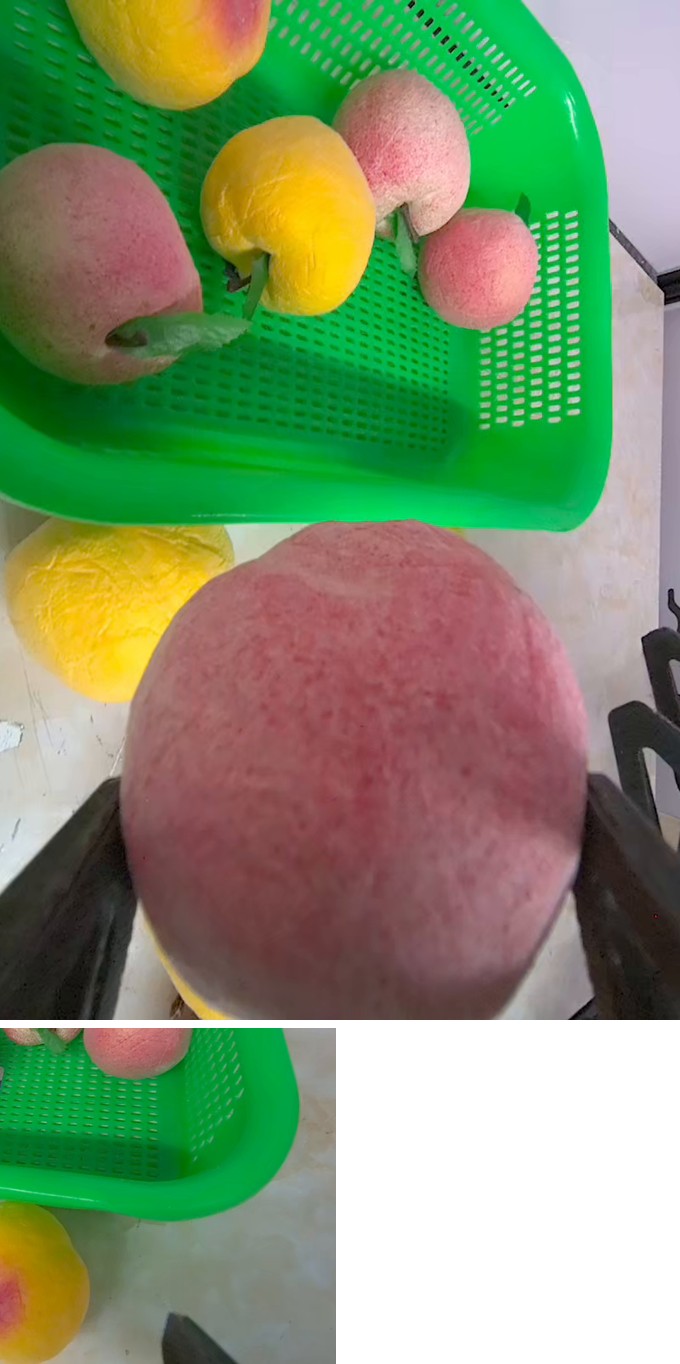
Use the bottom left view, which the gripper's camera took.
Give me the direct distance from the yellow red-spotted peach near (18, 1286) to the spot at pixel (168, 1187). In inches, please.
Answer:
3.2 inches
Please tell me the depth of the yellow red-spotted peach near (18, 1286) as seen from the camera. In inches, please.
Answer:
7.0 inches
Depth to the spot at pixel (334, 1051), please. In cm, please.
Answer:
34.6 centimeters
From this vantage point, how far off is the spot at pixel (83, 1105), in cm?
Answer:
30.4 centimeters
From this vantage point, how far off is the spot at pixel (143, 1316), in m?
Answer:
0.249 meters
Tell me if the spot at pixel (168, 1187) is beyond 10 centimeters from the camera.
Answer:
yes
